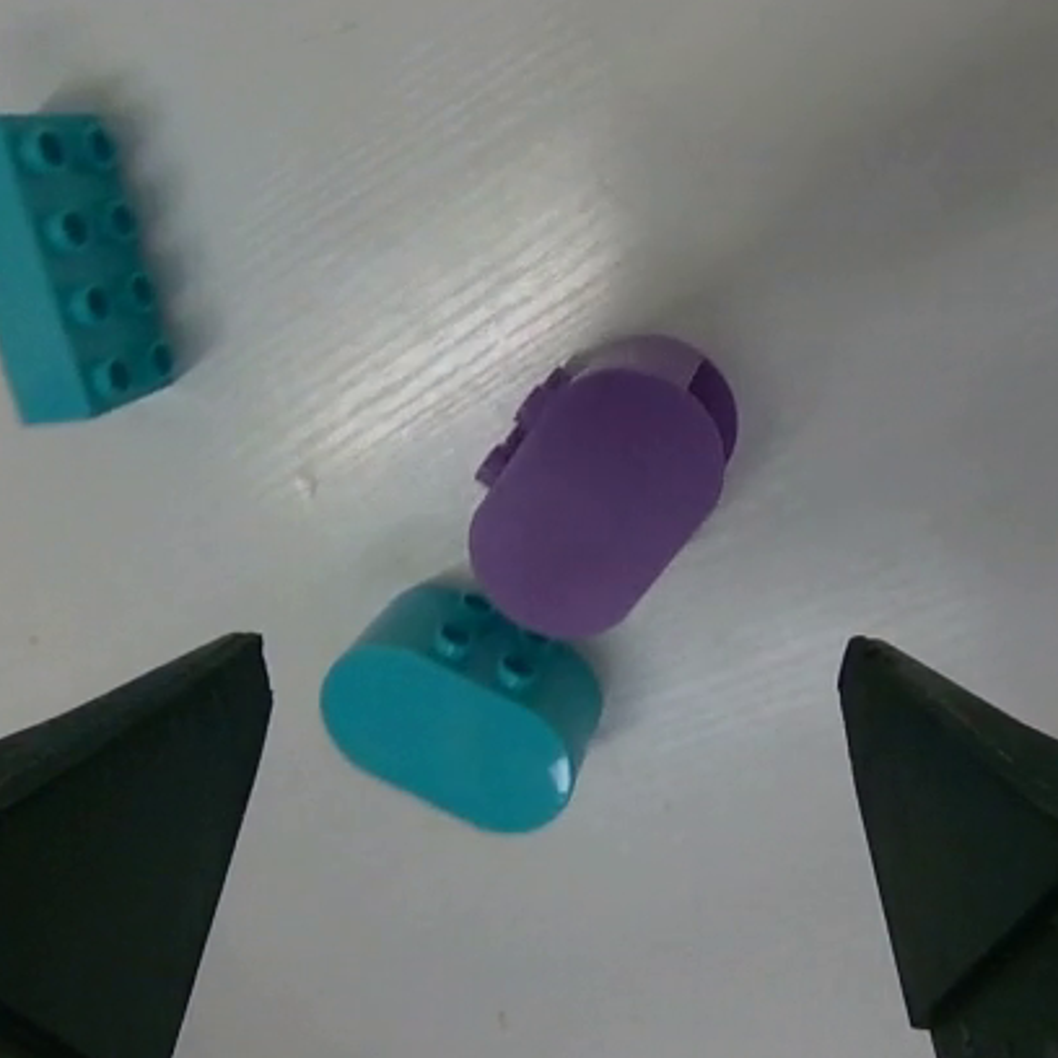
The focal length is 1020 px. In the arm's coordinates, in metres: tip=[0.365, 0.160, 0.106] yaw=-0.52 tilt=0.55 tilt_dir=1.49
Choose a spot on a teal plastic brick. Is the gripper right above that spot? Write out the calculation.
Teal plastic brick: at (35, 185)
Spot straight below the gripper: (639, 526)
Gap right in the picture ≈ -0.129 m
Gap up in the picture ≈ 0.064 m
Picture right, in the arm's axes = (cos(yaw), sin(yaw)) = (cos(-0.52), sin(-0.52)) = (0.868, -0.497)
Picture up, in the arm's axes = (-sin(yaw), cos(yaw)) = (0.497, 0.868)
Move = gap right × picture right + gap up × picture up = -0.129 × (0.868, -0.497) + 0.064 × (0.497, 0.868) = (-0.080, 0.120) m
Goal = tip + move = (0.365, 0.160) + (-0.080, 0.120) = (0.285, 0.280) m
Length of the move = √((-0.080)² + 0.120²) = 0.144 m
Lined up (within 0.02 m)? 0.144 ≥ 0.02, so no
